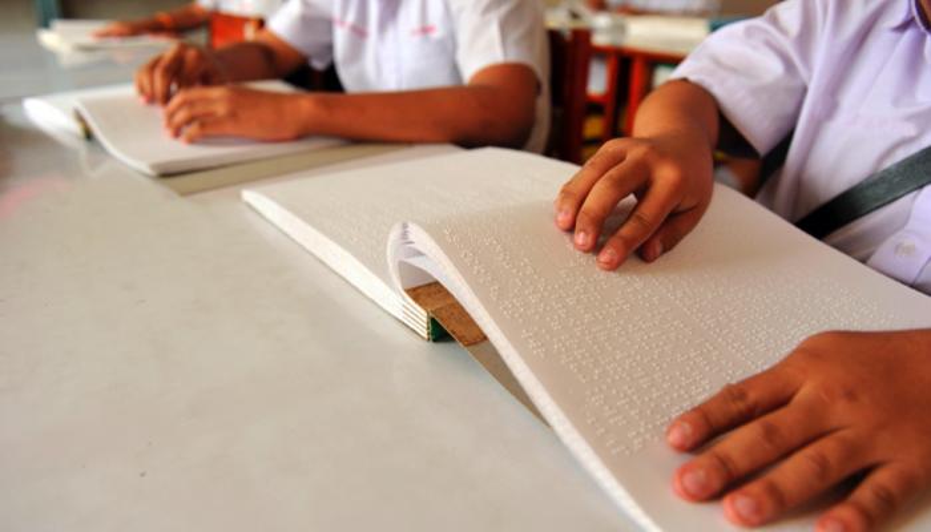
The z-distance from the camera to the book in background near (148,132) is 1185 millimetres.
